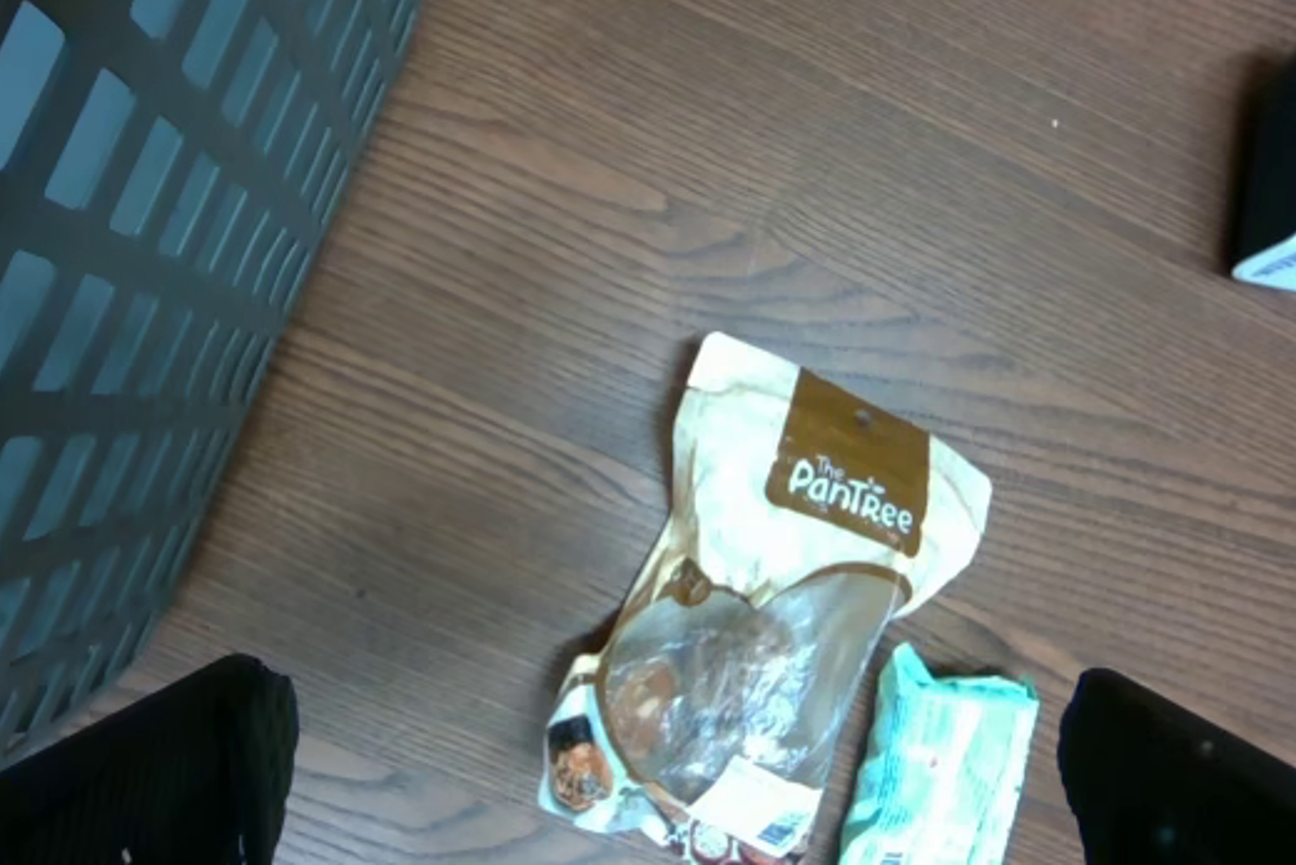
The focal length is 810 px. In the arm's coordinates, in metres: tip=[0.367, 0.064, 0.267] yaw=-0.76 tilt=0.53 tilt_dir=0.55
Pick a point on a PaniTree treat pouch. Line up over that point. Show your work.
PaniTree treat pouch: at (831, 507)
Spot straight below the gripper: (578, 524)
Offset right in the image ≈ 0.100 m
Offset up in the image ≈ 0.011 m
Image right, in the arm's axes = (cos(yaw), sin(yaw)) = (cos(-0.76), sin(-0.76)) = (0.725, -0.689)
Image up, in the arm's axes = (-sin(yaw), cos(yaw)) = (0.689, 0.725)
Move = offset right × image right + offset up × image up = 0.100 × (0.725, -0.689) + 0.011 × (0.689, 0.725) = (0.080, -0.061) m
Goal = tip + move = (0.367, 0.064) + (0.080, -0.061) = (0.447, 0.003) m
Length of the move = √(0.080² + (-0.061)²) = 0.101 m
Lined up before the move (within 0.02 m)? 0.101 ≥ 0.02, so no
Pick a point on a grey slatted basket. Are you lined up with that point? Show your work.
Grey slatted basket: at (123, 113)
Spot straight below the gripper: (578, 524)
Offset right in the image ≈ -0.101 m
Offset up in the image ≈ 0.098 m
Image right, in the arm's axes = (cos(yaw), sin(yaw)) = (cos(-0.76), sin(-0.76)) = (0.725, -0.689)
Image up, in the arm's axes = (-sin(yaw), cos(yaw)) = (0.689, 0.725)
Move = offset right × image right + offset up × image up = -0.101 × (0.725, -0.689) + 0.098 × (0.689, 0.725) = (-0.006, 0.141) m
Goal = tip + move = (0.367, 0.064) + (-0.006, 0.141) = (0.361, 0.205) m
Length of the move = √((-0.006)² + 0.141²) = 0.141 m
Lined up (within 0.02 m)? 0.141 ≥ 0.02, so no
